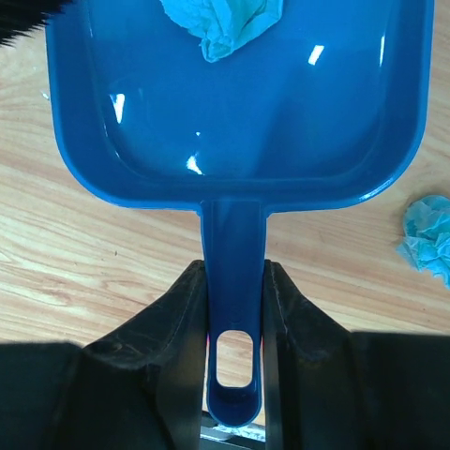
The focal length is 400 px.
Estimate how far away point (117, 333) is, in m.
0.085
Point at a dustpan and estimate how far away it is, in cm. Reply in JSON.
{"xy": [275, 130], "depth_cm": 14.7}
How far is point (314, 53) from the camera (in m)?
0.145
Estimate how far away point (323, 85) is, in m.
0.145
